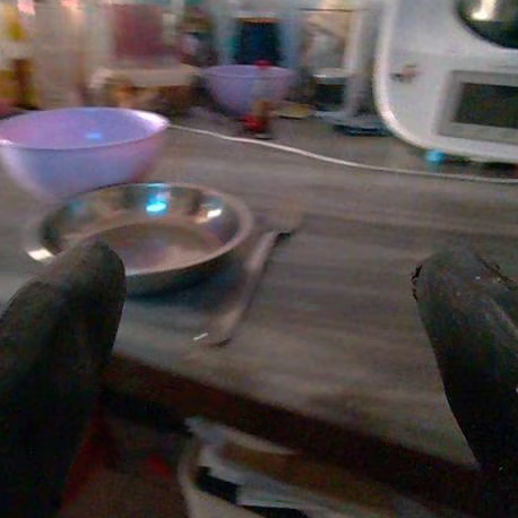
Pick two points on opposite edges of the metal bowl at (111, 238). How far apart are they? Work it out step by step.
Real span ~ 13.5 cm
Endpoints: (27, 238), (245, 238)
Span in pixels = 245 - 27 = 218 px
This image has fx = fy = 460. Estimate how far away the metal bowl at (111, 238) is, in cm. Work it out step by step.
Depth = focal length * real span / span in pixels = 460 * 13.5 / 218 = 28.5 cm
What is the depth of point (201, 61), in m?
0.82
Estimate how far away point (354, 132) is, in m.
0.58
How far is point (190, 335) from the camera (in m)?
0.23
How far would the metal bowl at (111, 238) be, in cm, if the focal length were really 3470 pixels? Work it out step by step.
Depth = focal length * real span / span in pixels = 3470 * 13.5 / 218 = 214.9 cm
